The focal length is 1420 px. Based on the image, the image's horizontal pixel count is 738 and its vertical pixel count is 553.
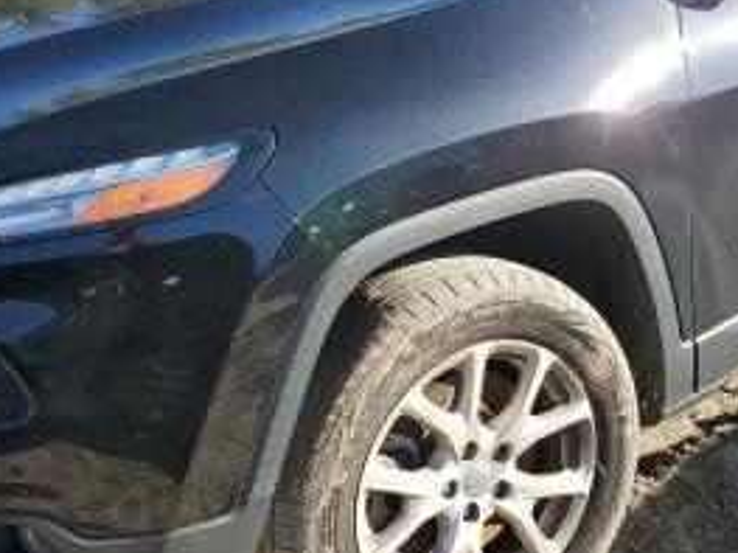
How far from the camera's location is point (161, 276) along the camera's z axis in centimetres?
218

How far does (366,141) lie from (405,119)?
10cm

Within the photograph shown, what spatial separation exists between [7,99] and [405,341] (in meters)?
0.78

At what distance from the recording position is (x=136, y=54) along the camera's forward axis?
2.52m

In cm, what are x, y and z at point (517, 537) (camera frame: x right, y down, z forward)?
(28, 49, 271)

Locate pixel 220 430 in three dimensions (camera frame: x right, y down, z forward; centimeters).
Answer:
(-23, 24, 226)

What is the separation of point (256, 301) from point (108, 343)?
0.23 meters

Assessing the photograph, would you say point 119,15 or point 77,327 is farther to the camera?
point 119,15

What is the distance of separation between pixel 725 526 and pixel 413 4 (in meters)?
1.43

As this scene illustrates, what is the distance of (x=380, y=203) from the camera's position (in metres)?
2.35

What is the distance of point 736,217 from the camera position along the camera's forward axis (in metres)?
2.86

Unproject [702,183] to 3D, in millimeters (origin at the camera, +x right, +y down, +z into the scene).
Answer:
(663, -183, 2772)

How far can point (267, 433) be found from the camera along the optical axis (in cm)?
230

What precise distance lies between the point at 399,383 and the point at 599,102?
26.0 inches

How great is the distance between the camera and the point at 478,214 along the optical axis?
97.2 inches

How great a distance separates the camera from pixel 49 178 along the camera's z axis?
223 cm

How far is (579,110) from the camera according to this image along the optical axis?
2.58 meters

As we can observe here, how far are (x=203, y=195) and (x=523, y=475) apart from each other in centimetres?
85

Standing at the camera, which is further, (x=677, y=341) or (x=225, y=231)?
(x=677, y=341)

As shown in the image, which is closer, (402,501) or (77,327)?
(77,327)

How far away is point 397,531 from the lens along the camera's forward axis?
2.53m
